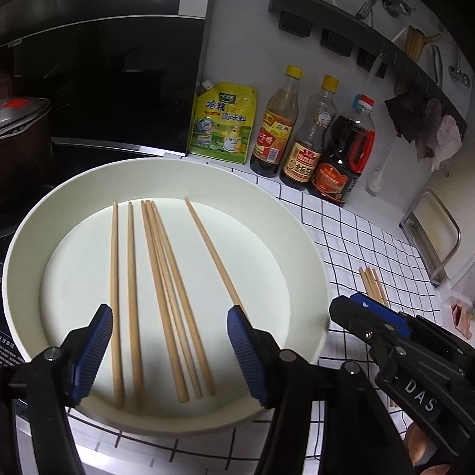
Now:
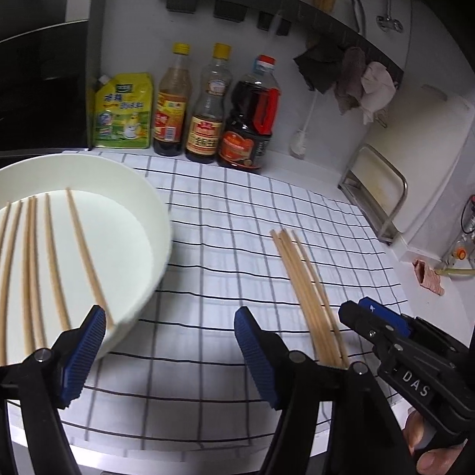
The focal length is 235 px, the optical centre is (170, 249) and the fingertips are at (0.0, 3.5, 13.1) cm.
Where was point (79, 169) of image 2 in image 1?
[202, 180]
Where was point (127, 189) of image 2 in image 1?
[261, 214]
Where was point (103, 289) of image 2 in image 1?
[248, 318]
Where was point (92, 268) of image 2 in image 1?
[236, 295]
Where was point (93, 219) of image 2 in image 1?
[223, 239]
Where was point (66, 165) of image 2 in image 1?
[188, 173]
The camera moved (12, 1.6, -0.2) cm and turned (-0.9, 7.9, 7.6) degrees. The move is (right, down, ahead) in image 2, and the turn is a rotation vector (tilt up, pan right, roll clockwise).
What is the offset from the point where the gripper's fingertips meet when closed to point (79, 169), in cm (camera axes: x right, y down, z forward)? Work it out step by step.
In image 1: (202, 180)
Lens distortion: too large to triangulate
Depth by eye: about 29.9 cm
Right of the camera: about -12.8 cm
Down from the camera: about -11.3 cm
Offset = (right, down, depth) - fingertips = (-12.8, -11.3, 29.9) - (0.0, 3.5, 13.1) = (-12.8, -14.8, 16.8) cm
Between the fingers? no
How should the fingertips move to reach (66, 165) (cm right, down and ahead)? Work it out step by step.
In image 1: (188, 173)
Lens distortion: too large to triangulate
Depth by eye: about 29.4 cm
Right of the camera: about -14.7 cm
Down from the camera: about -11.9 cm
Offset = (right, down, depth) - fingertips = (-14.7, -11.9, 29.4) - (0.0, 3.5, 13.1) = (-14.7, -15.4, 16.3) cm
Between the fingers? no
